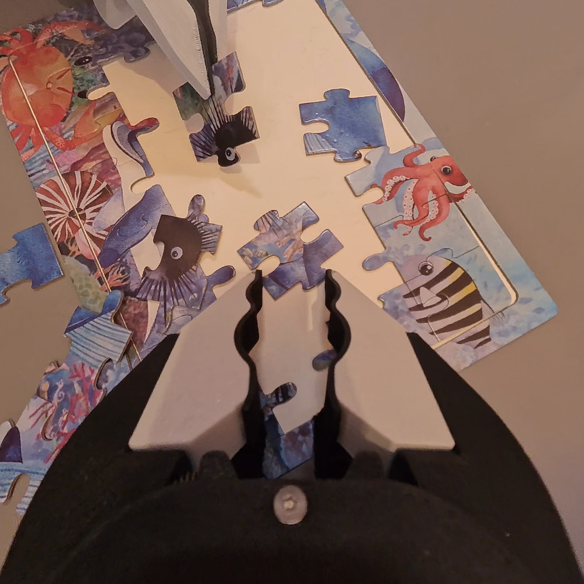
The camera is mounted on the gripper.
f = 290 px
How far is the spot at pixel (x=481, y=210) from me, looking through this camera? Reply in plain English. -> The spot at pixel (x=481, y=210) lies at roughly 164 millimeters from the camera.
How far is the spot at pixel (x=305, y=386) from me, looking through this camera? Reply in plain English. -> The spot at pixel (x=305, y=386) lies at roughly 145 millimeters from the camera.
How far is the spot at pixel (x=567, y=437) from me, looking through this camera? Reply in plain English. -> The spot at pixel (x=567, y=437) lies at roughly 138 millimeters from the camera.
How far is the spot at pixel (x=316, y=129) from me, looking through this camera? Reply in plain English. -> The spot at pixel (x=316, y=129) lies at roughly 176 millimeters from the camera.
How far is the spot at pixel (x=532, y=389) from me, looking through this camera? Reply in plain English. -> The spot at pixel (x=532, y=389) lies at roughly 144 millimeters from the camera.
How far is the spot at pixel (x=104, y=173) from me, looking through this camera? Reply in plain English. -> The spot at pixel (x=104, y=173) lies at roughly 170 millimeters from the camera.
